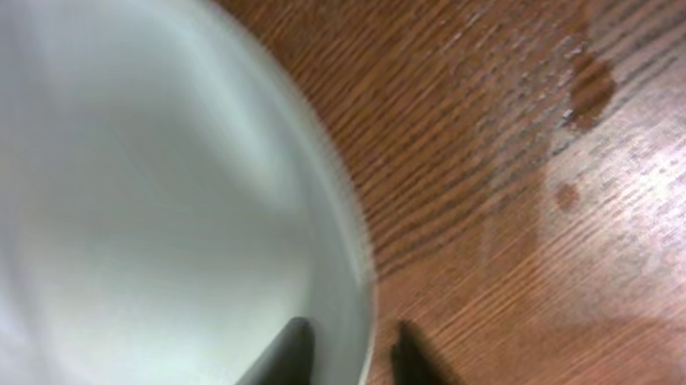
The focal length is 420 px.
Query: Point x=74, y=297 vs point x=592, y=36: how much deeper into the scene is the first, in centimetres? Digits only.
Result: 4.0
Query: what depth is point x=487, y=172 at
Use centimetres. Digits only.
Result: 14.0
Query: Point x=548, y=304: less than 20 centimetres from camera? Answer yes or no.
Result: yes
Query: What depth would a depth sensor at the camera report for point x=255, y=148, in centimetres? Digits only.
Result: 14.3
